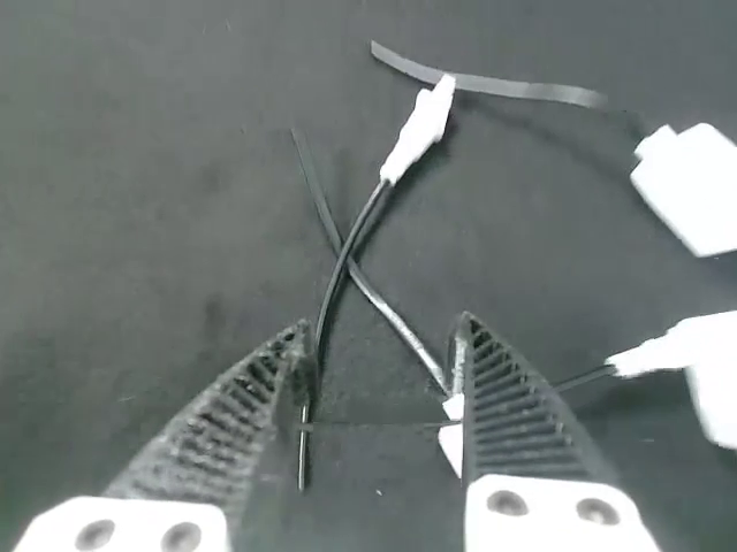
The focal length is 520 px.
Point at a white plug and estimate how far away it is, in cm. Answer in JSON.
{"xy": [423, 129], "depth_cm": 22.8}
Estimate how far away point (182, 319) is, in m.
0.216
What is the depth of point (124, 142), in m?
0.240
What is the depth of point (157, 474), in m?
0.083
